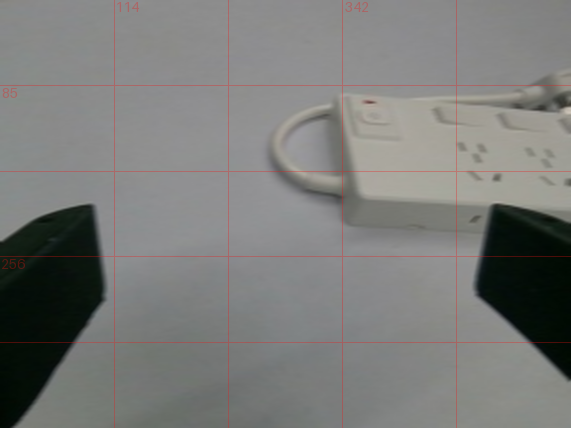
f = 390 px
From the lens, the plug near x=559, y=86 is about 280 millimetres away.
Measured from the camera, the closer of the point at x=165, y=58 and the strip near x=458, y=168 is the strip near x=458, y=168.
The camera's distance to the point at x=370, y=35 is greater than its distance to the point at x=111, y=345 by 190 millimetres.
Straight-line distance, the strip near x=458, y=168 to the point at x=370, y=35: 186 millimetres.
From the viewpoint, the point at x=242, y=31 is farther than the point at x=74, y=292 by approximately 242 millimetres.
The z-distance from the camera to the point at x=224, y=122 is 251 millimetres.
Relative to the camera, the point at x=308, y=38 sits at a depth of 330 millimetres.
